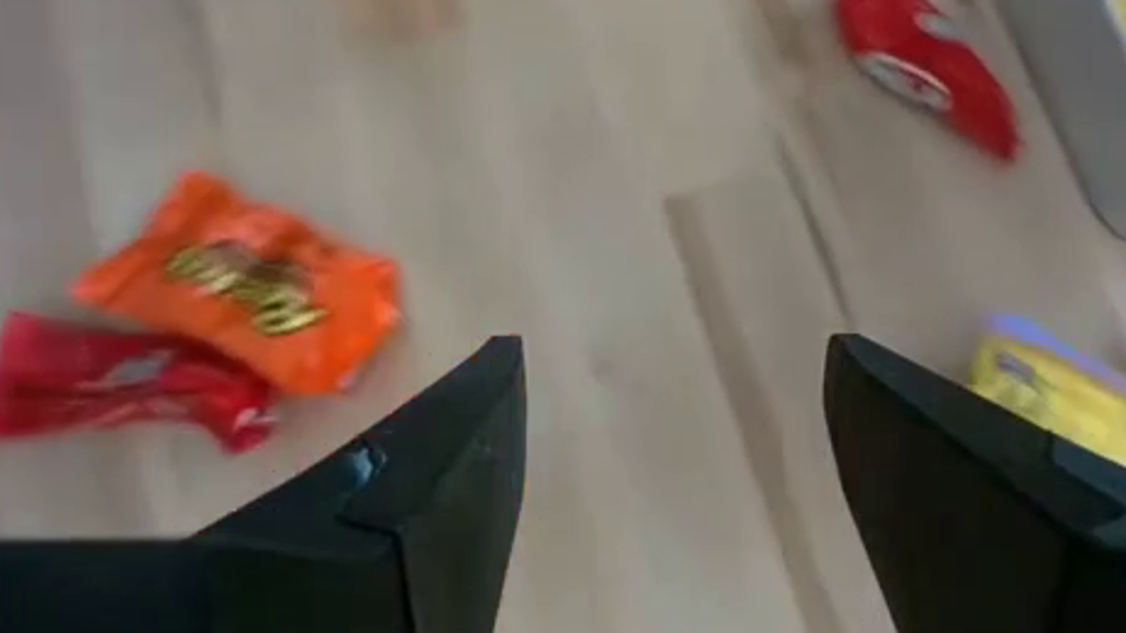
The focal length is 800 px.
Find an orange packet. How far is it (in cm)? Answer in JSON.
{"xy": [227, 276], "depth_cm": 23.1}
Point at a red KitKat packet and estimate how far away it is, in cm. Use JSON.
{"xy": [81, 378], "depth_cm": 22.9}
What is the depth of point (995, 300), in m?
0.257
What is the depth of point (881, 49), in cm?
26.1
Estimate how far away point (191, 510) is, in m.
0.236
